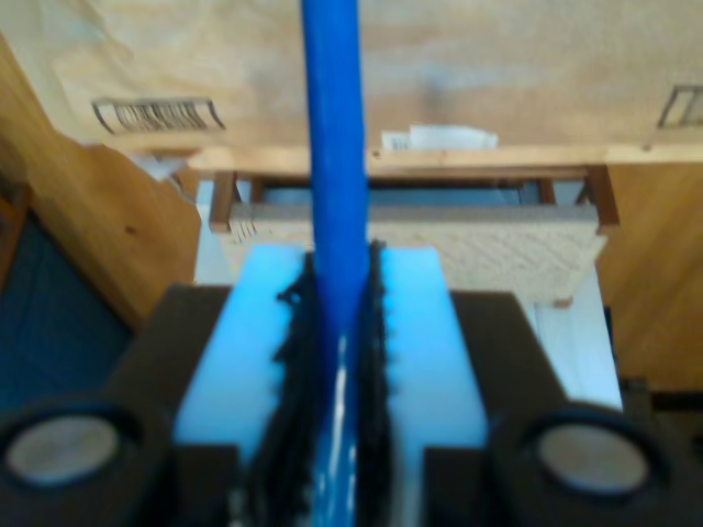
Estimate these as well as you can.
closer one? the spot at (x=434, y=222) / the spot at (x=96, y=25) Answer: The spot at (x=96, y=25).
which one closer to camera, the spot at (x=637, y=42) or the spot at (x=77, y=219)? Answer: The spot at (x=637, y=42).
Please tell me the depth of the spot at (x=141, y=247) as seen from the camera. I need it in feet. Round it. Don't use digits. Answer: Seven feet.
What distance is the spot at (x=134, y=293) from the camera at? I need it in feet. Round it. Don't use digits. Answer: Eight feet.
